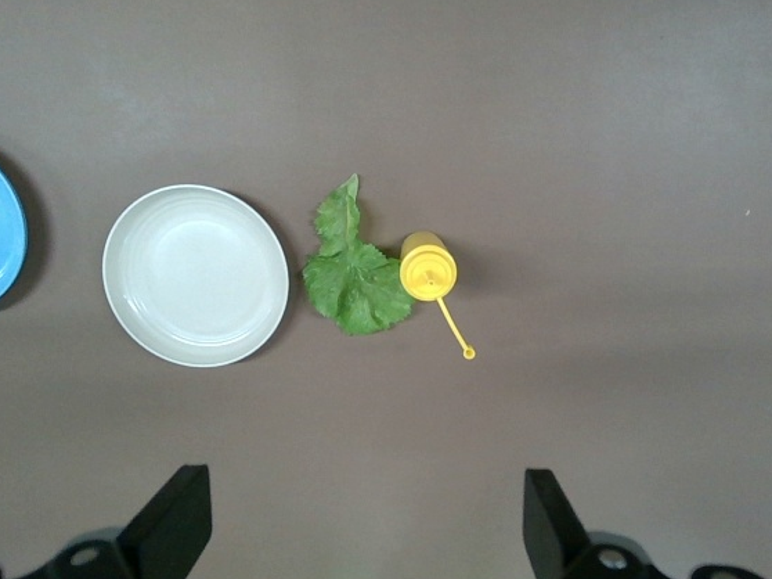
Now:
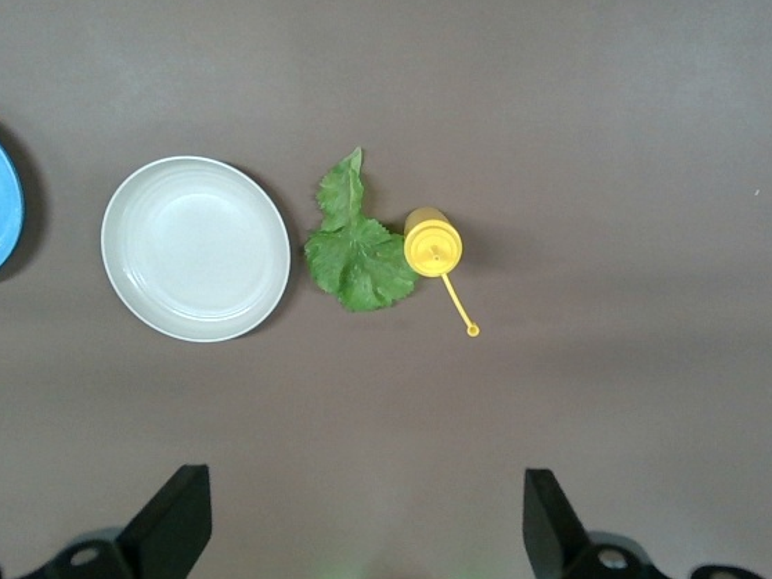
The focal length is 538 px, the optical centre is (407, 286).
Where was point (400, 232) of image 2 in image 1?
[396, 256]
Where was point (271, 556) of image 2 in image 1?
out of view
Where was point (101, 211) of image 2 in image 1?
[103, 239]
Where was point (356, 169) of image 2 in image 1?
[352, 195]
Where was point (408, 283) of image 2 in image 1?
[405, 306]
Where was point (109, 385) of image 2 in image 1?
[110, 411]
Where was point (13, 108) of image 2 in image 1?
[17, 140]
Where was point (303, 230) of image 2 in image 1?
[301, 255]
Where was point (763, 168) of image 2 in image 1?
[752, 188]
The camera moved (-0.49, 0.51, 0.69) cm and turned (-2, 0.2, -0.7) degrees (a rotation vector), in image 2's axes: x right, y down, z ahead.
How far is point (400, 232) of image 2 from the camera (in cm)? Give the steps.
In image 1: (396, 256)
Lens distortion: small
Corrected for the turn = (396, 256) rotated by (2, -0.2, 0.7) degrees = (395, 237)
Disparity in x = 395 - 400 = -5 px, too small to triangulate
Depth by eye: about 57.8 cm
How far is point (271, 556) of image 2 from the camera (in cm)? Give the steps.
In image 1: out of view, so can't triangulate
Depth by eye: about 67.7 cm
